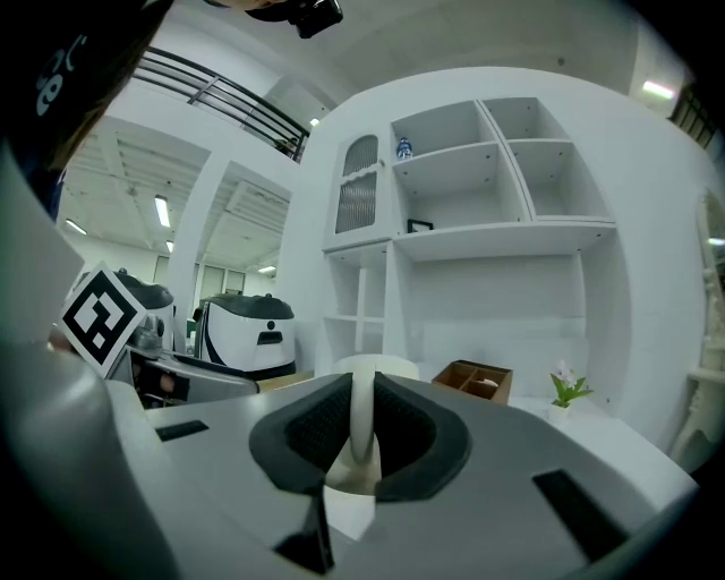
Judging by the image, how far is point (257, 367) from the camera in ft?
2.563

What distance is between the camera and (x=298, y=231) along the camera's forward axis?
1473 mm

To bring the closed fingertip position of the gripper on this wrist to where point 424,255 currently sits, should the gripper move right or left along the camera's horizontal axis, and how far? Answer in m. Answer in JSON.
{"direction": "right", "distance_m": 0.236}

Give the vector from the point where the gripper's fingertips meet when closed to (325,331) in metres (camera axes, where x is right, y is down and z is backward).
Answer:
(-0.142, 0.106, -0.527)

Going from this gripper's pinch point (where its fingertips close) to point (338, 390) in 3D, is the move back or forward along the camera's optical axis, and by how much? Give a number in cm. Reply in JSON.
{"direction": "back", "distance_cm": 2.3}

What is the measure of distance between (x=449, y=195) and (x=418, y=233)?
0.391 m

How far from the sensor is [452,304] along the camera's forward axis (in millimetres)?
635

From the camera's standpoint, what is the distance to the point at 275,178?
1.536 m

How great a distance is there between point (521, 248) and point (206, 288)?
21.139 feet

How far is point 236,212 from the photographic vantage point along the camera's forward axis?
220.6 cm

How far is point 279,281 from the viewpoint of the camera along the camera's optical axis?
1.557 metres

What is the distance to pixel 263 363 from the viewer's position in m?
0.815

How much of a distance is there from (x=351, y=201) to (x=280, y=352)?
91.0 centimetres

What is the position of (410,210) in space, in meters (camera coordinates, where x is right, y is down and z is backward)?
(0.209, -0.363, -0.725)

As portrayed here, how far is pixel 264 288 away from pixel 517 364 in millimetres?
6350

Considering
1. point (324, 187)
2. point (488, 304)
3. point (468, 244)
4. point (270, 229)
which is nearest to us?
point (468, 244)

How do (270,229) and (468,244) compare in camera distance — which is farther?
(270,229)

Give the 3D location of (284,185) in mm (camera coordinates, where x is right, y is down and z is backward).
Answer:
(-890, -1165, -1632)

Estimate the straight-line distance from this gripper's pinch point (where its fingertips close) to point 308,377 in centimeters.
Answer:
81.1

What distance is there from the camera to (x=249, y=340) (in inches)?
30.38

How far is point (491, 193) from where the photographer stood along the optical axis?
1.863 ft

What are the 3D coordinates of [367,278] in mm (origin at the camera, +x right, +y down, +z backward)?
(14, -59, -875)

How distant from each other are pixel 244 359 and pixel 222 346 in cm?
13.3

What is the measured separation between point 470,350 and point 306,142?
3.083 meters

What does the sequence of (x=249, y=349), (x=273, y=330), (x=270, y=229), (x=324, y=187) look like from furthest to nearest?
(x=270, y=229)
(x=324, y=187)
(x=273, y=330)
(x=249, y=349)

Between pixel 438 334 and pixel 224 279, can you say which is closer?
pixel 438 334

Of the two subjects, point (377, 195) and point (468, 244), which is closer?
point (468, 244)
